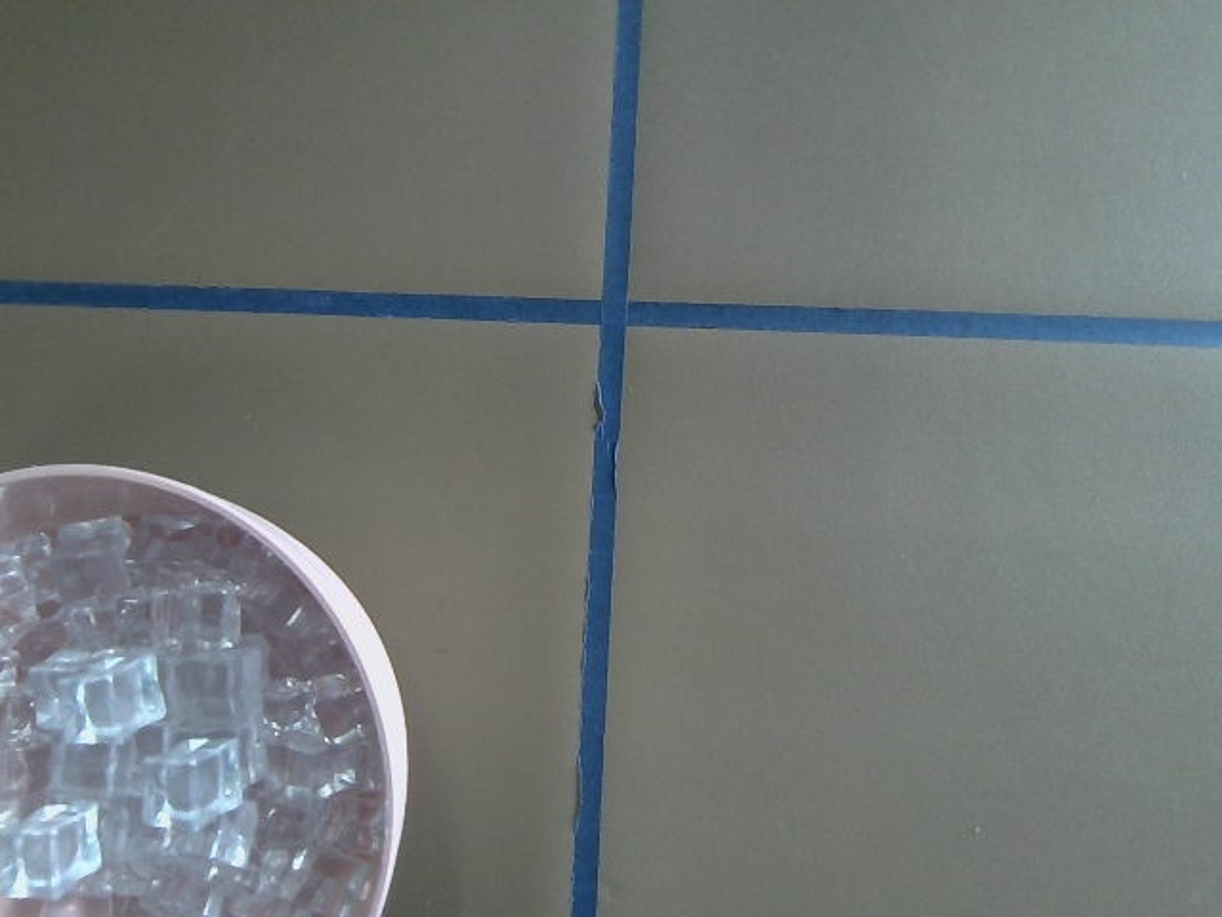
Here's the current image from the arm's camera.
Side to side, the width of the ice at x=193, y=782 is about 0.03 m.
The ice at x=193, y=782 is at a depth of 0.30 m.
